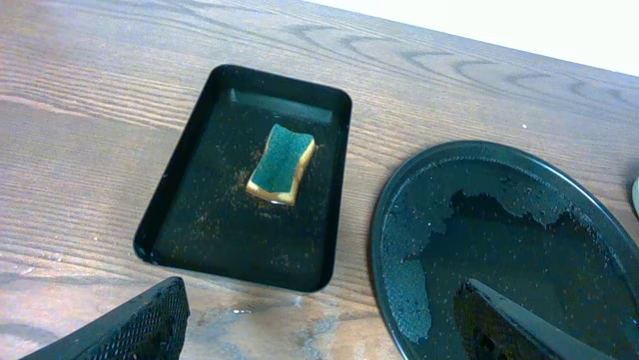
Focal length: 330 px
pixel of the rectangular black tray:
column 210, row 230
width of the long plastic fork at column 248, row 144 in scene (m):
Not found.
